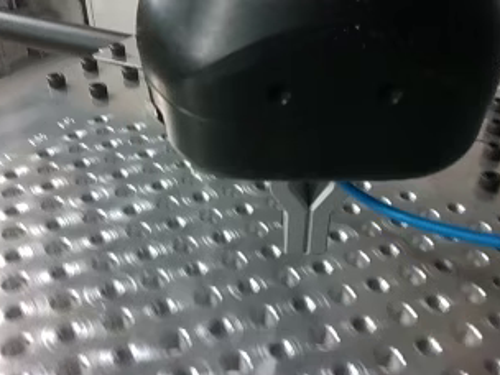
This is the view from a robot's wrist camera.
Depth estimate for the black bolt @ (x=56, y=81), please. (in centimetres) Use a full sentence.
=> The distance between the lens and the black bolt @ (x=56, y=81) is 28.9 cm.
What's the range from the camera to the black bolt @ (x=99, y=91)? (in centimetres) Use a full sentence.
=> The depth of the black bolt @ (x=99, y=91) is 28.0 cm.
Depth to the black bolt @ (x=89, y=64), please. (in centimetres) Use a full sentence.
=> Along the camera's viewing axis, the black bolt @ (x=89, y=64) is 31.1 cm out.
